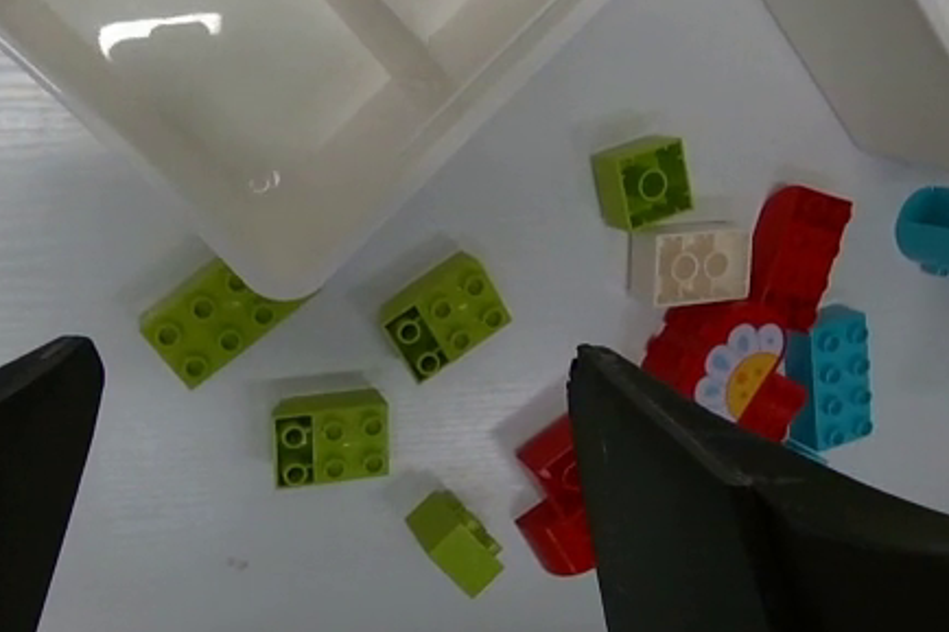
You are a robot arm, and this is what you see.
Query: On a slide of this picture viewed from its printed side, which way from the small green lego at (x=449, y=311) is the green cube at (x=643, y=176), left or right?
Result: right
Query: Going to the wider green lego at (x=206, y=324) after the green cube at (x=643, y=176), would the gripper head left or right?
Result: left
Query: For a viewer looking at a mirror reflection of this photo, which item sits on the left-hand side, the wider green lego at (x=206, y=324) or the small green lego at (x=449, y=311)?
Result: the small green lego
